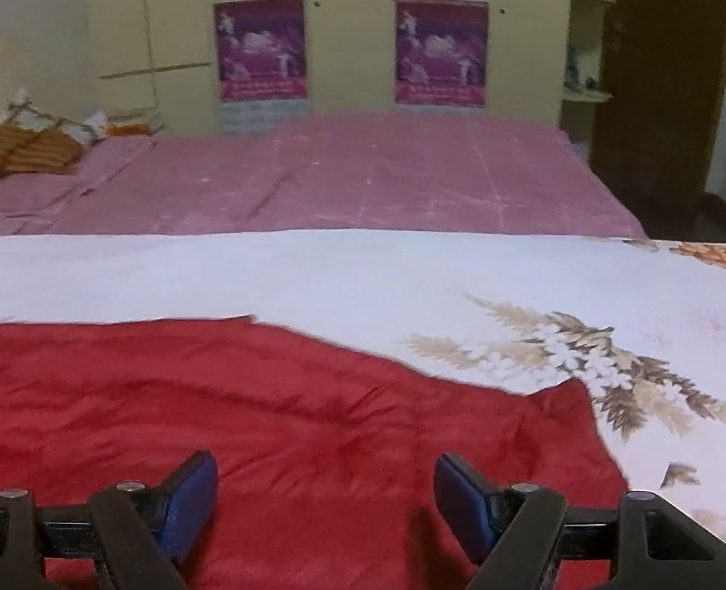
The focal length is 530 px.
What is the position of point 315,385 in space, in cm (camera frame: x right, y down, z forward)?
(-2.0, 3.8, 21.7)

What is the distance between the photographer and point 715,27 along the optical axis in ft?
6.984

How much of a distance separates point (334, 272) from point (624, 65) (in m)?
2.646

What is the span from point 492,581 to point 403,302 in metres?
0.271

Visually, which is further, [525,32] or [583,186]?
[525,32]

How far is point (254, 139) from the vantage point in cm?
156.7

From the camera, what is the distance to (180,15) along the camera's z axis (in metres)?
1.902

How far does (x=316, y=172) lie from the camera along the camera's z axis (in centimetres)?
126.7

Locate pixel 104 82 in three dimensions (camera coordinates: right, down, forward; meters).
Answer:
(-1.129, -0.971, 2.027)

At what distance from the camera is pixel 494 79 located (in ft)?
6.642

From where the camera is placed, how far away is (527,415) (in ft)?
0.718

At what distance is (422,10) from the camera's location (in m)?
1.890

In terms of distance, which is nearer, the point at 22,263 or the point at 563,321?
the point at 563,321

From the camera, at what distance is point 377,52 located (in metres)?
1.989

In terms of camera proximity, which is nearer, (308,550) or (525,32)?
(308,550)

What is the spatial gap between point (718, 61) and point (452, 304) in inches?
118.17

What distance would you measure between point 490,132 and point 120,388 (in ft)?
5.098

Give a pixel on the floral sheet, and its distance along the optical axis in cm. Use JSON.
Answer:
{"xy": [645, 342], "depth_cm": 29.5}
